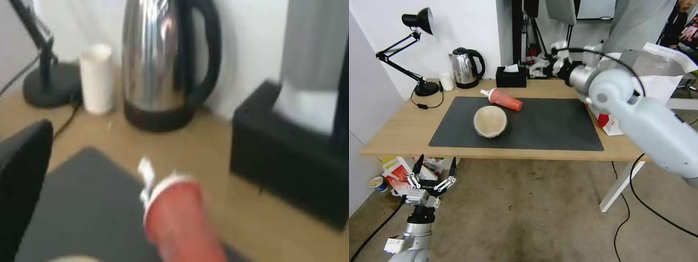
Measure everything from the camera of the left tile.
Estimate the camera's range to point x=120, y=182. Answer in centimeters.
approx. 61.3 cm
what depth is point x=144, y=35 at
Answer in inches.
approx. 26.0 in
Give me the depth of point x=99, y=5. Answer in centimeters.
approx. 95.8 cm
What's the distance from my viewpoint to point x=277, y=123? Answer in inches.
approx. 22.5 in
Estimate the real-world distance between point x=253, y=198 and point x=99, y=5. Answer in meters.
approx. 0.597 m
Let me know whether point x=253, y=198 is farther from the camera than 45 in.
nope
